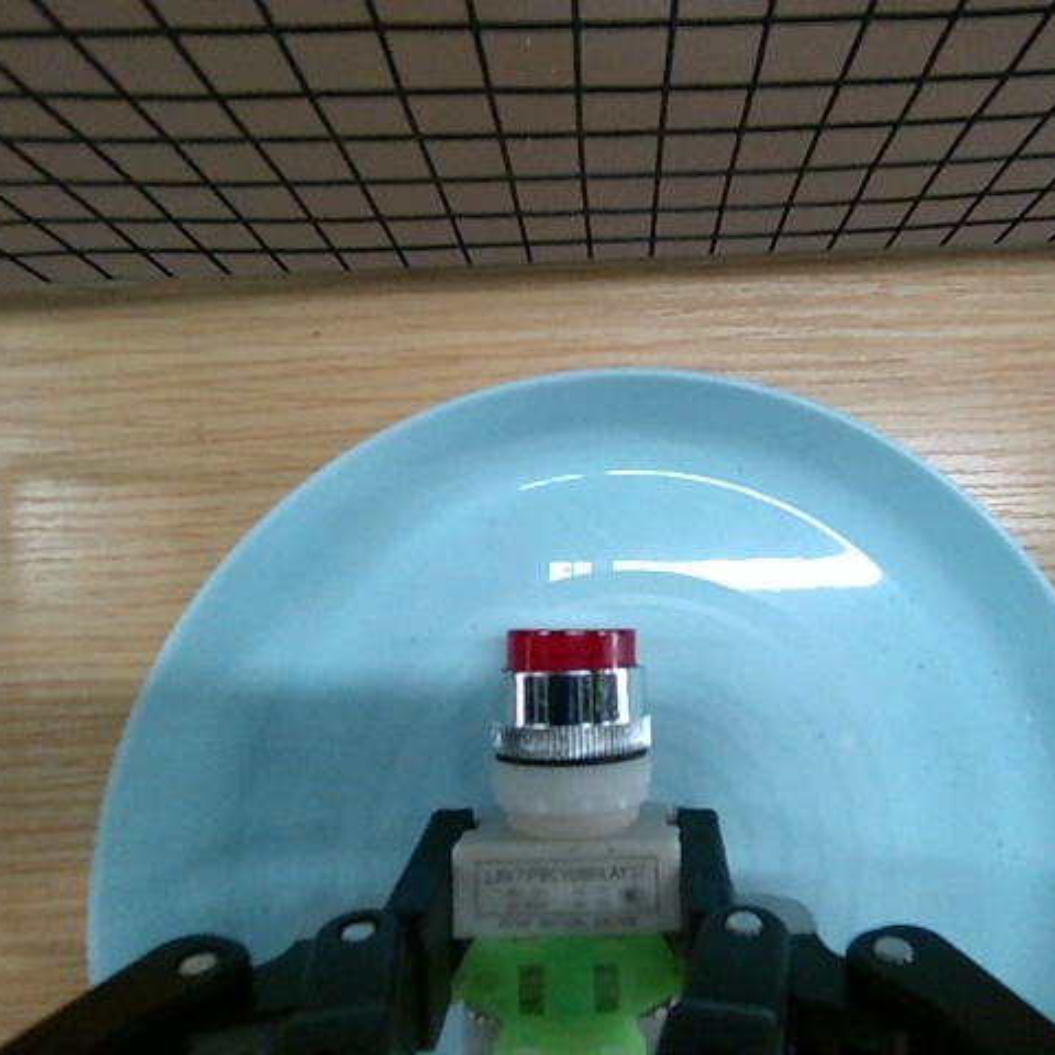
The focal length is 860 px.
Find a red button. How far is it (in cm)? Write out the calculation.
Pixel: (530, 649)
Endpoints: (508, 650), (634, 650)
Span in the image = 634 − 508 = 126 px
Real span ≈ 2.2 cm
Distance = focal length × real span / span in the image = 860 × 2.2 / 126 = 15.0 cm
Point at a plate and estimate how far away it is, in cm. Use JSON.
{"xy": [878, 691], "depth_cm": 16.7}
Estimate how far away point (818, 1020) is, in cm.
10.5
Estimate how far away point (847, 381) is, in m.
0.181
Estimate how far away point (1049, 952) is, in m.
0.160
